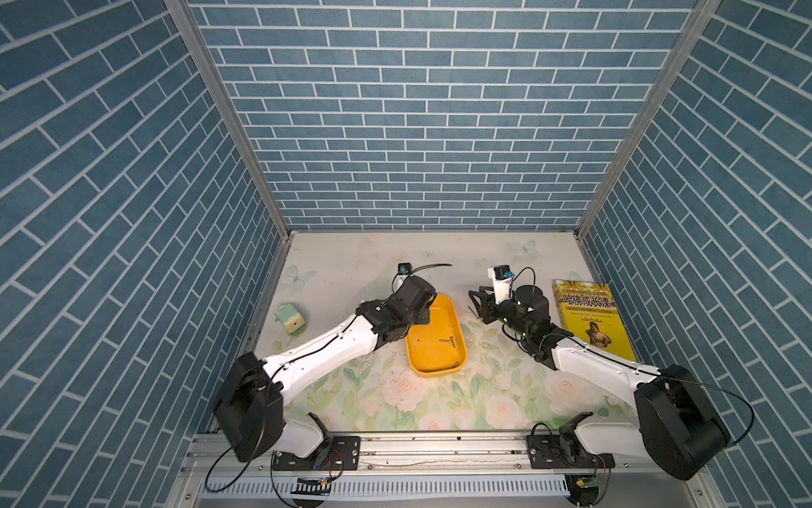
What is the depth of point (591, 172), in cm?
106.7
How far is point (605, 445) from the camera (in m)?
0.580
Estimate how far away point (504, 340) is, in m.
0.946
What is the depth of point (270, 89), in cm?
86.0
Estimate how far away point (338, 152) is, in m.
1.006
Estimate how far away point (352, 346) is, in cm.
51.7
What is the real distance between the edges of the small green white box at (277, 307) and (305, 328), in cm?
10.3
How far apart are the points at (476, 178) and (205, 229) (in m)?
0.828
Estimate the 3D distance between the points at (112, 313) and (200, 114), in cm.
52.5
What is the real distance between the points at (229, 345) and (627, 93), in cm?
135.4
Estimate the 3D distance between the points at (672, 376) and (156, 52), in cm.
113.4
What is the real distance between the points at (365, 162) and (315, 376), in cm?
74.6
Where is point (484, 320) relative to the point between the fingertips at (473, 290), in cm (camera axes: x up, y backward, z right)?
-6.7, 8.6, 1.2
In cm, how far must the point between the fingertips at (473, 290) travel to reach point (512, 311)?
14.8
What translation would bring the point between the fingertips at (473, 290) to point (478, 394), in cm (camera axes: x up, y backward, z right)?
-28.3, 1.2, 1.1
